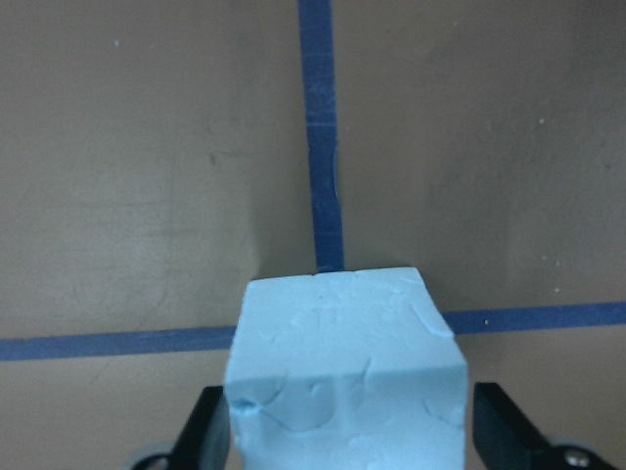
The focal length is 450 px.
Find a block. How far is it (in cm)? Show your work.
Location: (346, 379)
Edges: (227, 368), (466, 368)
Apparent size = 466 - 227 = 239 px
Actual size ~ 5.8 cm
Depth = focal length * actual size / apparent size = 450 * 5.8 / 239 = 10.9 cm
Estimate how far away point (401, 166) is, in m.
0.152
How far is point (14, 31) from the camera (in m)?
0.137
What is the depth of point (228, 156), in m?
0.150
